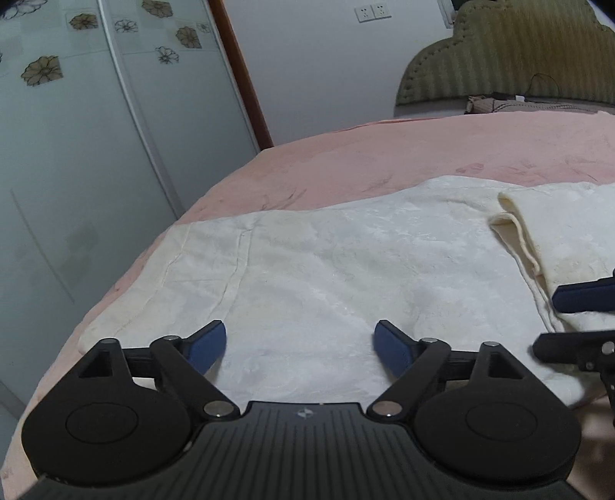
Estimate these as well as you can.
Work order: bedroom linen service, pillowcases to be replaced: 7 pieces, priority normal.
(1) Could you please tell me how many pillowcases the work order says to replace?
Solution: 7 pieces
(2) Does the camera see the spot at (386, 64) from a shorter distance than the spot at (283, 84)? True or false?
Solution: True.
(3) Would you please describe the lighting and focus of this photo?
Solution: The room is evenly lit indoors, and the picture is reasonably clear.
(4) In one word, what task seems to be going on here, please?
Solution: Folding
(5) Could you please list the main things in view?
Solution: Bed, headboard, white cloth, wardrobe doors, wall sockets, grippers
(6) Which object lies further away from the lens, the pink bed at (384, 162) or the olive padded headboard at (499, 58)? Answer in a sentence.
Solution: It's the olive padded headboard.
